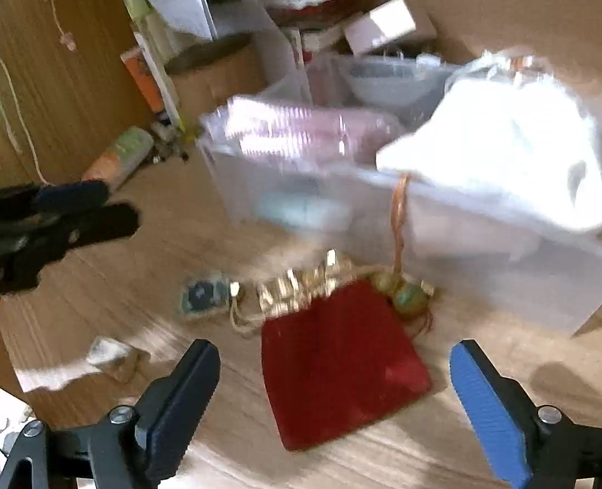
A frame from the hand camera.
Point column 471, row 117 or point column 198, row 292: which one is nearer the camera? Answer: Point column 471, row 117.
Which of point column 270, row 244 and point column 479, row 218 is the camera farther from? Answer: Point column 270, row 244.
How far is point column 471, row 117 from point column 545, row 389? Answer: 13.6 centimeters.
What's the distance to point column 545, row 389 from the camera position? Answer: 12.6 centimeters.
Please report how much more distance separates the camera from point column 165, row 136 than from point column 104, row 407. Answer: 20.9 centimeters.
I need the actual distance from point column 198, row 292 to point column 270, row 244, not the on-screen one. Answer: 6.2 centimeters.
